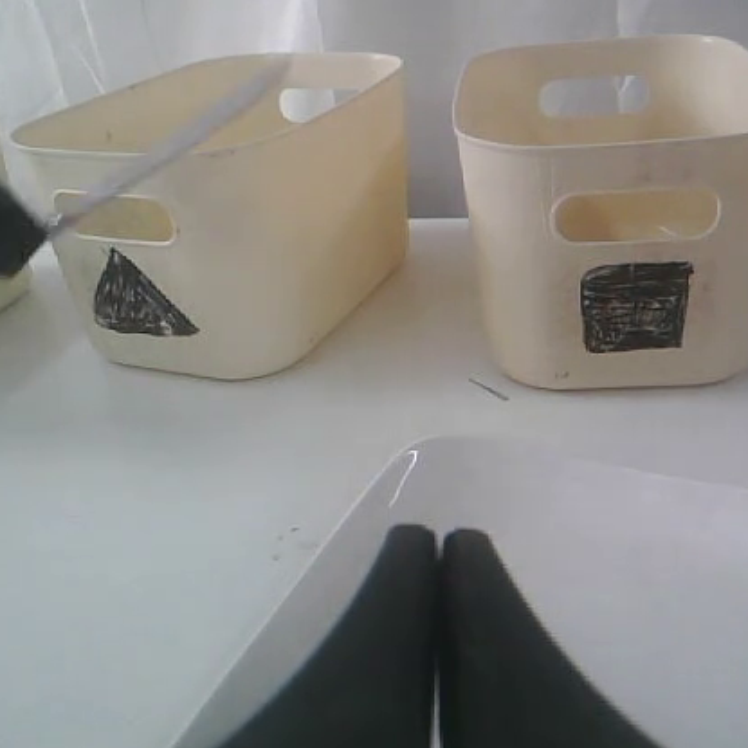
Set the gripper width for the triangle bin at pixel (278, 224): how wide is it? about 23.1 cm
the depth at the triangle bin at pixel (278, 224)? about 48.1 cm
